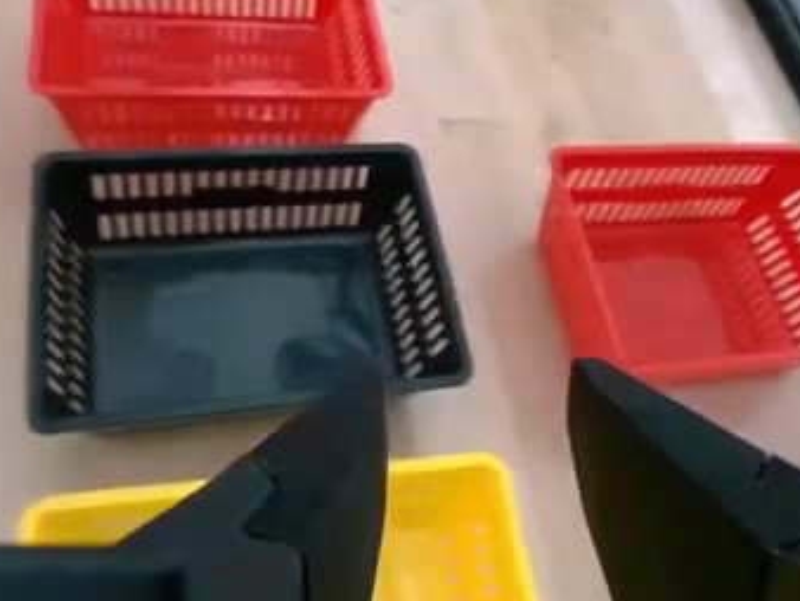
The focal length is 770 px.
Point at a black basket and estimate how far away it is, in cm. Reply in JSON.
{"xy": [240, 268], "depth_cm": 34.1}
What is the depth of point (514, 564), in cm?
24.4
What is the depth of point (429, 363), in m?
0.310
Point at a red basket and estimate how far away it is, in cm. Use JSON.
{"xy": [207, 43], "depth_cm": 40.3}
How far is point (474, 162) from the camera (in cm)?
40.8
